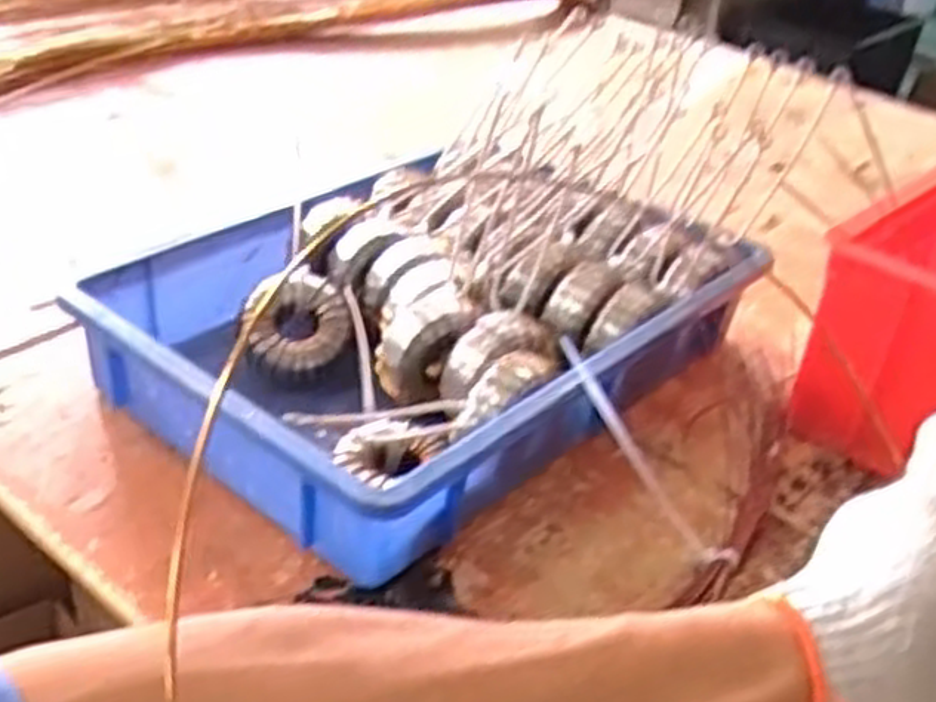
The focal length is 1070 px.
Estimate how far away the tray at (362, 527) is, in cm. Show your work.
Endpoints: (61, 296), (720, 340)
True span ~ 45.3 cm
Span in pixels = sqrt((720 - 61)**2 + (340 - 296)**2) = 660 px
Depth = focal length * true span / span in pixels = 1070 * 45.3 / 660 = 73.4 cm
